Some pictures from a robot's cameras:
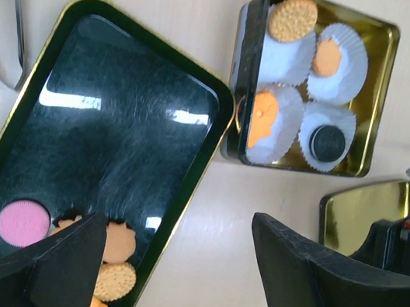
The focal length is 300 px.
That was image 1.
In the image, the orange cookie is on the right.
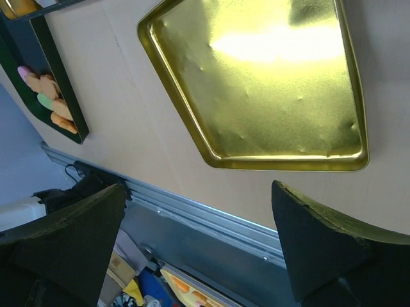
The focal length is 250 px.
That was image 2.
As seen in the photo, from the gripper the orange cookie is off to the left.
